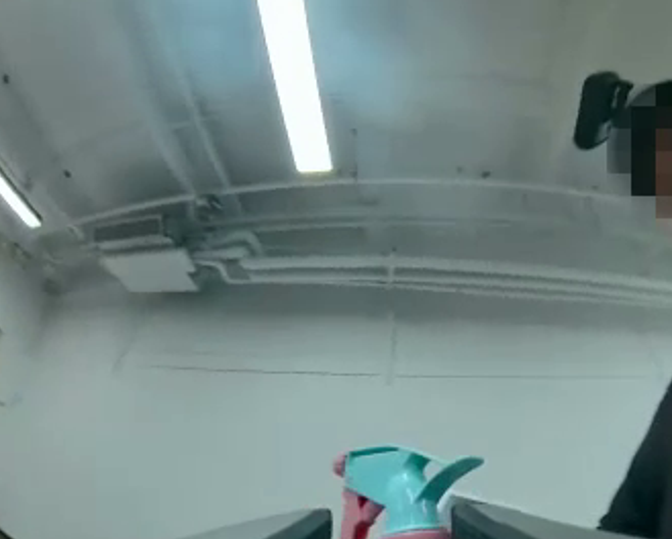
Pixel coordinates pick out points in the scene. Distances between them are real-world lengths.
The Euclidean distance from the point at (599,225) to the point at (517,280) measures 1.30 meters.
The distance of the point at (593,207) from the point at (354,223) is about 2.52 meters.
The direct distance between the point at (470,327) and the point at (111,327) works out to 4.01 meters.
